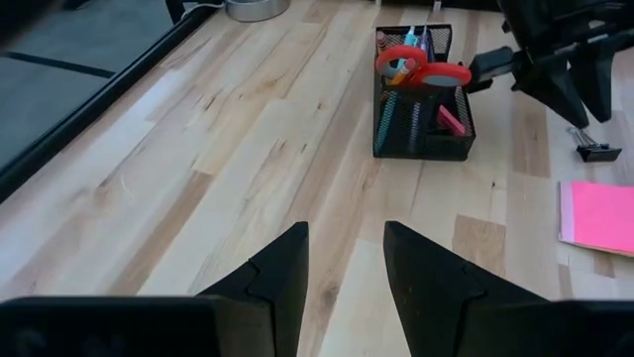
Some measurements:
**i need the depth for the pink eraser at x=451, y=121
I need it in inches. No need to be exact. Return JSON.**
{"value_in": 14}

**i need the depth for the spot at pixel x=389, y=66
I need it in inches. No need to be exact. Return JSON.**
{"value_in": 11}

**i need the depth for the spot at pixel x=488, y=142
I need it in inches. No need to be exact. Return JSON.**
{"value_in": 15}

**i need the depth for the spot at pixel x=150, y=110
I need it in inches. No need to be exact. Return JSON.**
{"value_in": 18}

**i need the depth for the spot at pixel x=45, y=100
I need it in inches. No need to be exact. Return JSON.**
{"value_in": 77}

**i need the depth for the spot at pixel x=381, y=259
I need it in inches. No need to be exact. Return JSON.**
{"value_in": 12}

